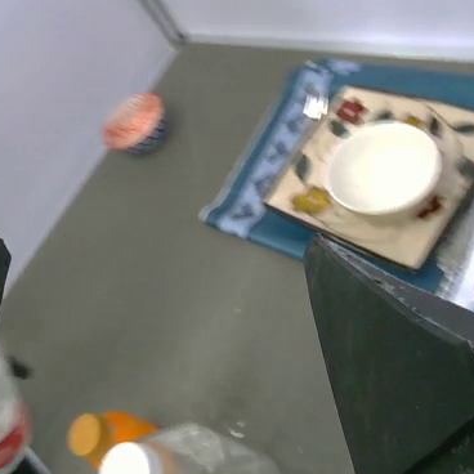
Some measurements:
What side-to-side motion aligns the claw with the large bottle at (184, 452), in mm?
15 millimeters to the right.
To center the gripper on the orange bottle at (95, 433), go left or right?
Left.
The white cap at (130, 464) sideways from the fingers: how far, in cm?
2.1 centimeters to the left.
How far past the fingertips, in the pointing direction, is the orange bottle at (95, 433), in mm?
43 millimeters.
